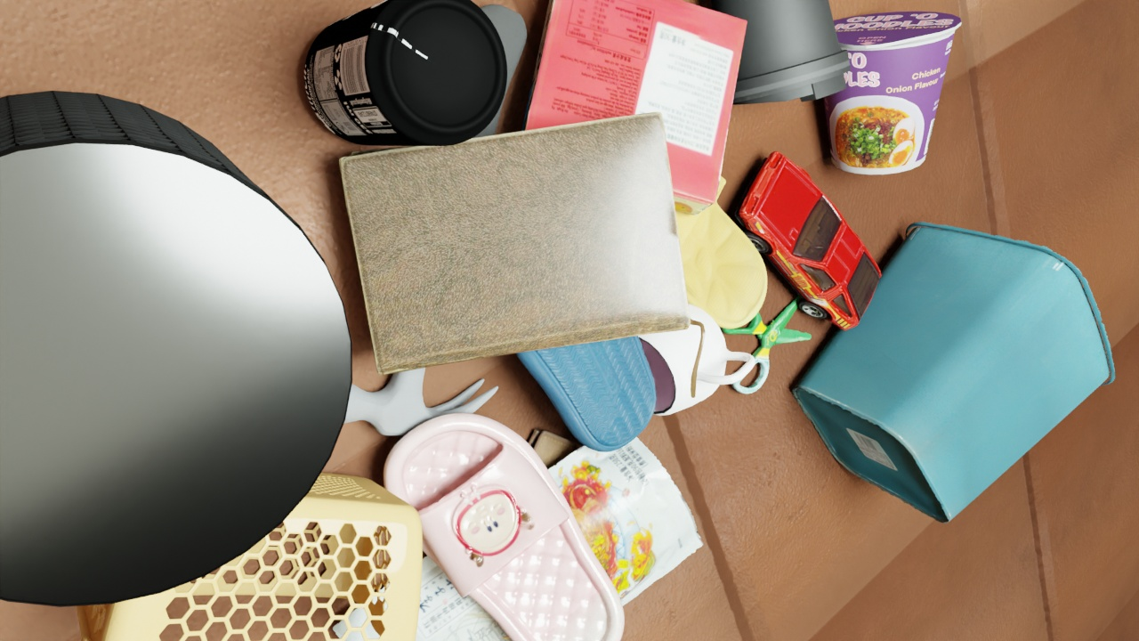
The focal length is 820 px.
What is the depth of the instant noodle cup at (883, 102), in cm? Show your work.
Edge pixels: (891, 12), (891, 174)
True span ≈ 14.5 cm
Span in the image = 174 − 12 = 162 px
Distance from the camera = focal length × true span / span in the image = 820 × 14.5 / 162 = 73.4 cm
